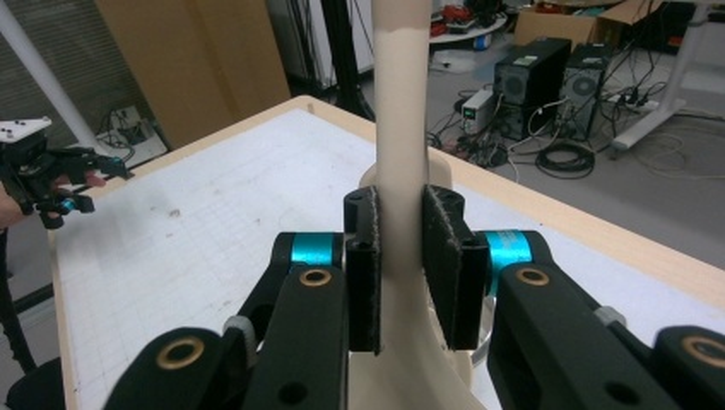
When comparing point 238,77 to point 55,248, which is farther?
point 238,77

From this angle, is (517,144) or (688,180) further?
(517,144)

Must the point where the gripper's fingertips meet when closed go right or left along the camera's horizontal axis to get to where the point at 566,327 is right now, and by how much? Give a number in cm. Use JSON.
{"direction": "right", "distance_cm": 2.1}

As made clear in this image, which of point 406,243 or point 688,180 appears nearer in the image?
point 406,243

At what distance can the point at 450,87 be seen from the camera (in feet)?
7.680

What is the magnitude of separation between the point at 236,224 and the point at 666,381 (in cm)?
54.5

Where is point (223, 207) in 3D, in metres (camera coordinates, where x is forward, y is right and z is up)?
(0.586, -0.221, -0.006)

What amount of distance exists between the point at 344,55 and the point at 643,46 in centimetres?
198.9

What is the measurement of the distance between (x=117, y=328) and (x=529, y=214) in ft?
1.712

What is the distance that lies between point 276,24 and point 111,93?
1.093 m

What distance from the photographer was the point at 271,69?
207.7 centimetres

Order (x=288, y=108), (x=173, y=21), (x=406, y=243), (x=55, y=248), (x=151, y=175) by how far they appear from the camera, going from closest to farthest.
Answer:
(x=406, y=243)
(x=55, y=248)
(x=151, y=175)
(x=288, y=108)
(x=173, y=21)

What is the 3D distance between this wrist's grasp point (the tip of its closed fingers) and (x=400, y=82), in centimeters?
4.1

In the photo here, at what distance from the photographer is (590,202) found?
1.372 metres

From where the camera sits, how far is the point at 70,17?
78.86 inches

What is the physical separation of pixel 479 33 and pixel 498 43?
227 mm

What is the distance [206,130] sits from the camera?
6.655 feet

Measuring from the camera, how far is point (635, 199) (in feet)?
4.419

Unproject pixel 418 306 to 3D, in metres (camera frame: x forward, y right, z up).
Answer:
(0.114, 0.017, -0.031)

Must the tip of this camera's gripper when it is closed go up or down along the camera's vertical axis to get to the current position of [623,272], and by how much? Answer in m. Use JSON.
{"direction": "down", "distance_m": 0.065}

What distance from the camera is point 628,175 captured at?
4.768 feet

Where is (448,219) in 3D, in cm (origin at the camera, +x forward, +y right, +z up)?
(8.8, 2.0, -0.4)

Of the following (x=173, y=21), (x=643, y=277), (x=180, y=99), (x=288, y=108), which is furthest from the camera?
(x=180, y=99)

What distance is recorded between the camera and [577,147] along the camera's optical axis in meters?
1.595

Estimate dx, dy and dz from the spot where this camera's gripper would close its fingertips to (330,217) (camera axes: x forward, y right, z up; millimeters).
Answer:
(412, -54, -13)

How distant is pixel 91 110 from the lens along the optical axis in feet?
7.315

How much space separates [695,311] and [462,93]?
2.089 m
